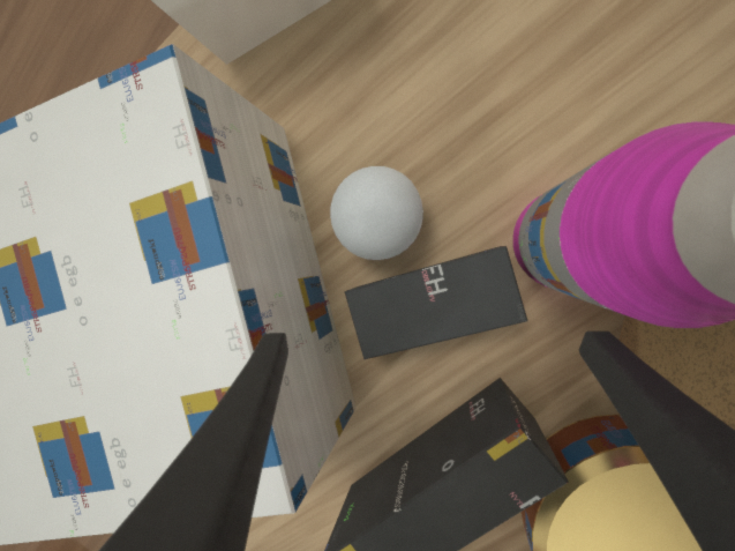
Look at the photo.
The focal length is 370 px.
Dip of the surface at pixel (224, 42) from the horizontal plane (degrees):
90 degrees
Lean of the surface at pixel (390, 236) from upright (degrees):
47 degrees
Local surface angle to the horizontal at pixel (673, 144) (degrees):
68 degrees
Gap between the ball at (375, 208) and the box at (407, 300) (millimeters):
9 millimeters
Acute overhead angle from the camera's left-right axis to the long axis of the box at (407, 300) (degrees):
16 degrees
